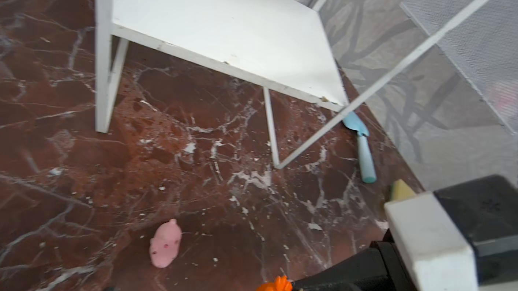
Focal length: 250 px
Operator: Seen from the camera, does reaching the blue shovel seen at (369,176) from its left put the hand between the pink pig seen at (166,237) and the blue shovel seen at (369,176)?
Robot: yes
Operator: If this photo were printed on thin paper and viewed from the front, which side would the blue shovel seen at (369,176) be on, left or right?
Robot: right
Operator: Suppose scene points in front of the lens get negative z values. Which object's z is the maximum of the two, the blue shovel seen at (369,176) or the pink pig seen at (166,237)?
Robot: the pink pig
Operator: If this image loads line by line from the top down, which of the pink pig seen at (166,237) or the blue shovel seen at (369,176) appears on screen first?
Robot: the blue shovel
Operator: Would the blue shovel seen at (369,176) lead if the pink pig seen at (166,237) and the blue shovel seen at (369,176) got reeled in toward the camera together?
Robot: no
